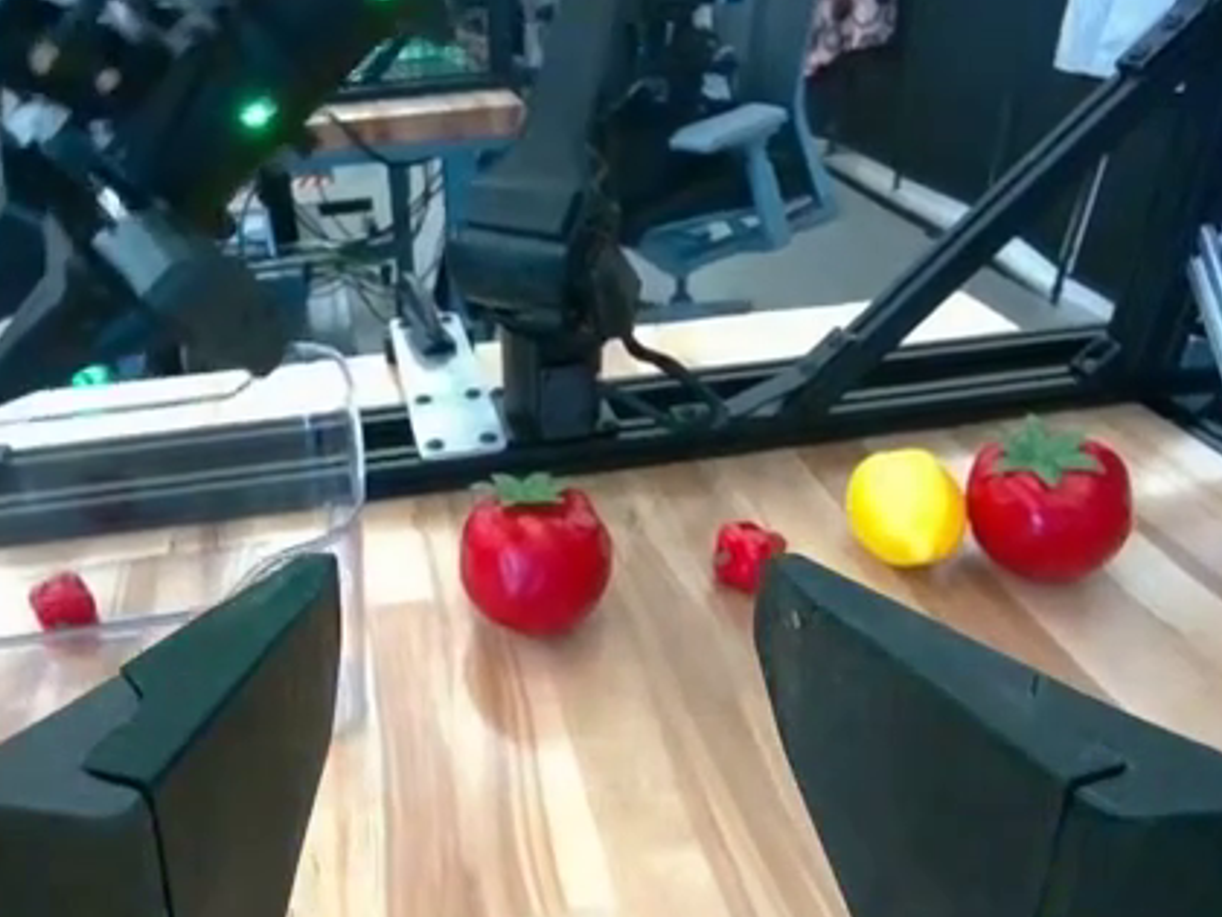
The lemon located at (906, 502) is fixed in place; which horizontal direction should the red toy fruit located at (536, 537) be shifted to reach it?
Right
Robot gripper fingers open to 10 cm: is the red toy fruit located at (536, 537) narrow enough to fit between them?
Yep
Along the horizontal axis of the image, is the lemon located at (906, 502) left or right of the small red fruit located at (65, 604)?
Right
